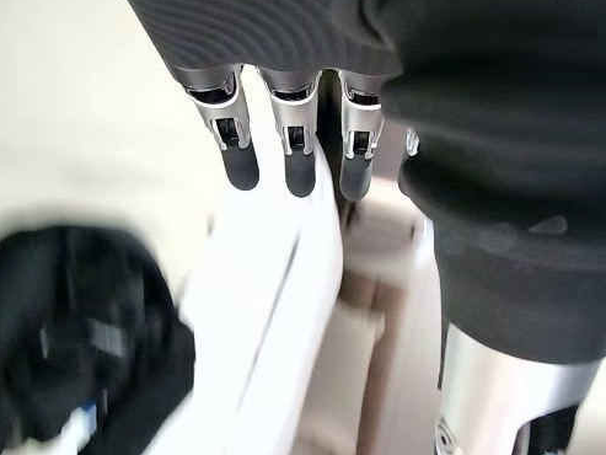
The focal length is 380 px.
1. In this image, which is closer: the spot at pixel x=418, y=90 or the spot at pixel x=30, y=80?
spot at pixel x=418, y=90
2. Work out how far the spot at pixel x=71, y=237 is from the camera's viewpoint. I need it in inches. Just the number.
13.0
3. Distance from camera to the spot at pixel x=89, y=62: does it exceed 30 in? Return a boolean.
False
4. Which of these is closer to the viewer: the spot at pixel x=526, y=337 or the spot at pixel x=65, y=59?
spot at pixel x=526, y=337
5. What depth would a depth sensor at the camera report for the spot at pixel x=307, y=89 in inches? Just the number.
5.2
